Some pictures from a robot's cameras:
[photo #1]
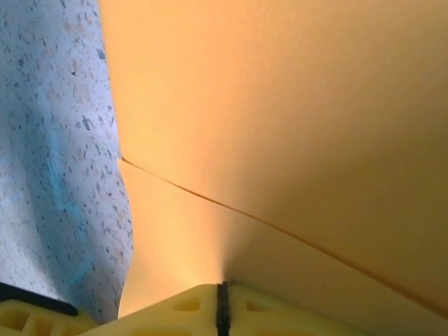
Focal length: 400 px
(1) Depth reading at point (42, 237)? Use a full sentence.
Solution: By my estimate, point (42, 237) is 19.4 centimeters from the camera.
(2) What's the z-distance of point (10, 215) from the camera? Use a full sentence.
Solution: The camera is separated from point (10, 215) by 22.9 centimeters.
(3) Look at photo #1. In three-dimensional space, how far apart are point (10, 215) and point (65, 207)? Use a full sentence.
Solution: Taking depth into account, point (10, 215) and point (65, 207) are 9.3 centimeters apart.
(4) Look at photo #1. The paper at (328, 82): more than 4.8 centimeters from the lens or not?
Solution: Yes
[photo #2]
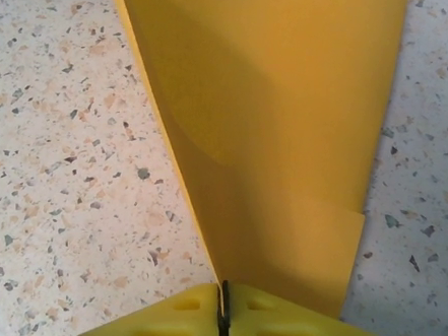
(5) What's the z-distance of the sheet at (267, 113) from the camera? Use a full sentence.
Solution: The sheet at (267, 113) has a depth from the camera of 11.6 centimeters.
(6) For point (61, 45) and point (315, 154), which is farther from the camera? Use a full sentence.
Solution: Seen from the camera, of point (61, 45) and point (315, 154) the further one is point (61, 45).
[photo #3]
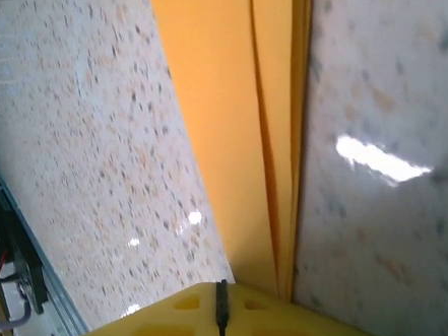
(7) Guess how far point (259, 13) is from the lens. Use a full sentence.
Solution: The range from the camera to point (259, 13) is 6.0 centimeters.
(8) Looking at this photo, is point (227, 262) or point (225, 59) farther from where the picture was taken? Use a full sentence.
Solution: As for point (227, 262) and point (225, 59), the farther away is point (227, 262).
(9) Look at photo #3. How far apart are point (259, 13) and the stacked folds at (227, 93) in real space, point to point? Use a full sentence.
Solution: In the real scene, point (259, 13) and the stacked folds at (227, 93) are separated by 1.6 centimeters, point to point.
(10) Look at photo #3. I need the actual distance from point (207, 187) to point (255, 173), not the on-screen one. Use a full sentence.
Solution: Point (207, 187) and point (255, 173) sit about 1.7 centimeters from each other.
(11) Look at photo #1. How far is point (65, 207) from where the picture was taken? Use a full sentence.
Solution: From the lens, point (65, 207) is about 15.9 centimeters away.
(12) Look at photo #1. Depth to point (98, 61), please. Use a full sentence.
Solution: Point (98, 61) has a depth from the camera of 11.0 centimeters.
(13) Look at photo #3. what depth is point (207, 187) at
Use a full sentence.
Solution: The camera depth at point (207, 187) is 8.6 centimeters.
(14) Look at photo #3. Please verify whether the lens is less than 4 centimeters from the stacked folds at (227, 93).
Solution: No
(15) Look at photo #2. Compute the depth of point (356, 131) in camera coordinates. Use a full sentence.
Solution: Looking through the camera, point (356, 131) is about 11.5 centimeters away.
